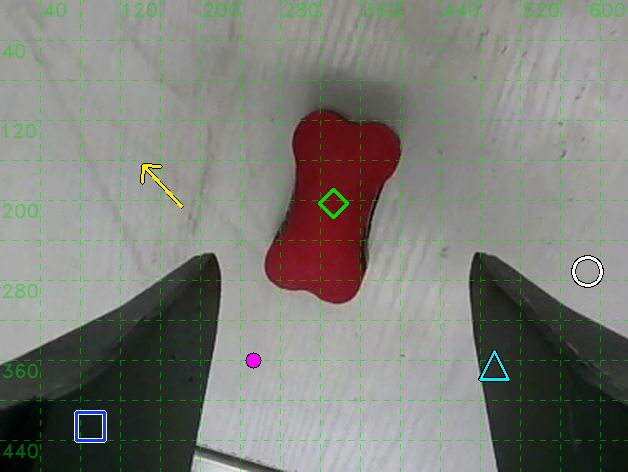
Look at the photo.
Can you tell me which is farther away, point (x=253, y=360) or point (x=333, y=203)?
Point (x=253, y=360).
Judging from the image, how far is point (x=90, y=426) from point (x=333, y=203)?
About 0.165 metres.
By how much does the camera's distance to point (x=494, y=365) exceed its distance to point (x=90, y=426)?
About 0.049 metres.
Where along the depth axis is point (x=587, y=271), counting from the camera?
About 0.252 metres.
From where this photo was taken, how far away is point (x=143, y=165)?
About 0.267 metres.
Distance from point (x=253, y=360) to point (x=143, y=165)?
About 0.095 metres.
